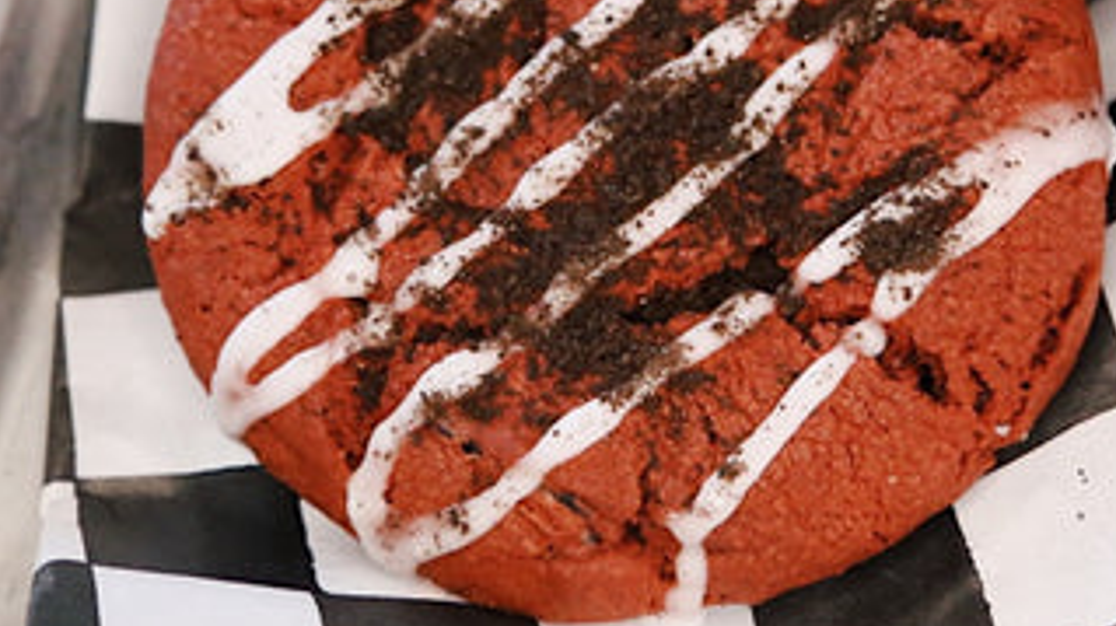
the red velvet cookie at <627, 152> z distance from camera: 12.9 inches
